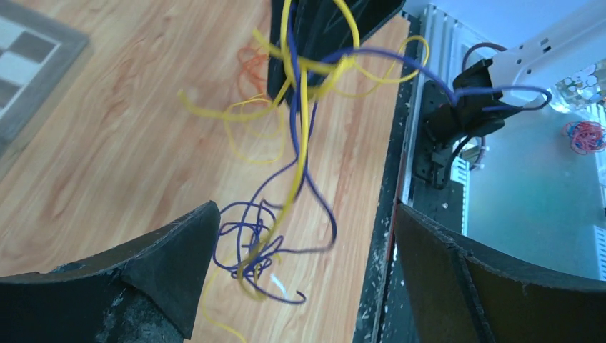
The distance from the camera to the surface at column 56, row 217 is 306 millimeters.
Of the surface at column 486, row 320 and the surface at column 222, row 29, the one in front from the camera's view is the surface at column 486, row 320.
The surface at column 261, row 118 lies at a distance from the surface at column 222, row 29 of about 147 millimeters.
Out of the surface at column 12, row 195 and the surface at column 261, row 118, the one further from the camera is the surface at column 261, row 118.
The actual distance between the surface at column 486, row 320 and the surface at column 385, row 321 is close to 371 millimeters.
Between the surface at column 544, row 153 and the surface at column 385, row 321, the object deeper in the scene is the surface at column 544, row 153.
